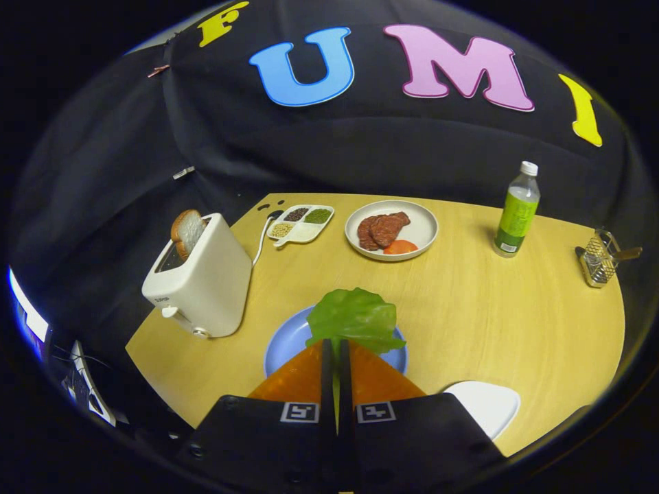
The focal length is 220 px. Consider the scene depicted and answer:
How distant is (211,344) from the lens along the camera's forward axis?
13.63 inches

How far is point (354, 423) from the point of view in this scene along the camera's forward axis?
5.4cm

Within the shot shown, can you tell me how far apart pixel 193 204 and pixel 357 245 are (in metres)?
0.783

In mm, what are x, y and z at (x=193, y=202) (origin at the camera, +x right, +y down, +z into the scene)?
(-591, -226, 838)

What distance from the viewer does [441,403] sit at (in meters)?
0.056

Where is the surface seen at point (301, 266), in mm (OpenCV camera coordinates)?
(-58, 45, 454)

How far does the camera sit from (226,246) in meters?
0.383

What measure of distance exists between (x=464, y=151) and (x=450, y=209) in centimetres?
19.0

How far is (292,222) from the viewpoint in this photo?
0.562m

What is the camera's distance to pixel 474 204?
0.494 metres

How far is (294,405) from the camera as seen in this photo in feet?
0.205

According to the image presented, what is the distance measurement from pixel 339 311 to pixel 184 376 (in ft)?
1.278

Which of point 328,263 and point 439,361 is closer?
point 439,361

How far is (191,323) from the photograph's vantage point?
0.297 metres

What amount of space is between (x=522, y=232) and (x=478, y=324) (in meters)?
0.209

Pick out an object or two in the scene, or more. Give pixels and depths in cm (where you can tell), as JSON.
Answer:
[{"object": "divided dish", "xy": [302, 223], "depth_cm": 55.4}, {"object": "blue plate", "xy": [288, 343], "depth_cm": 30.2}, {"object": "white plate", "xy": [487, 405]}, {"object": "greens", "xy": [355, 319], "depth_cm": 15.6}, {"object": "table", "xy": [477, 309], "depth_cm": 28.8}, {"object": "toaster", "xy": [202, 278], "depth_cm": 29.1}]

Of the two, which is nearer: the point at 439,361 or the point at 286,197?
the point at 439,361

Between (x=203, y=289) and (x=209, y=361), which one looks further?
(x=209, y=361)
